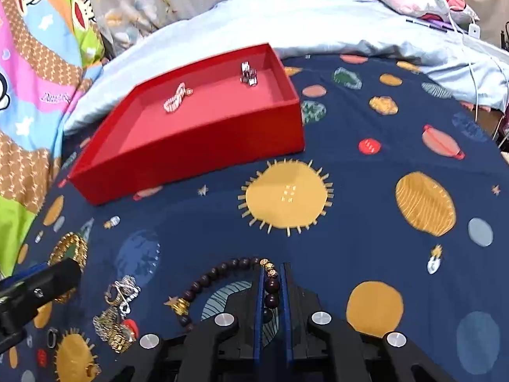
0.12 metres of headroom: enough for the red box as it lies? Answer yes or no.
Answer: yes
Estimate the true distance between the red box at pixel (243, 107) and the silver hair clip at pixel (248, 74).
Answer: 0.079 metres
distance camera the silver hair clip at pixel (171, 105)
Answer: 0.317 metres
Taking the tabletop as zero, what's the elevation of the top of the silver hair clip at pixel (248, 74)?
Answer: 0.022 metres
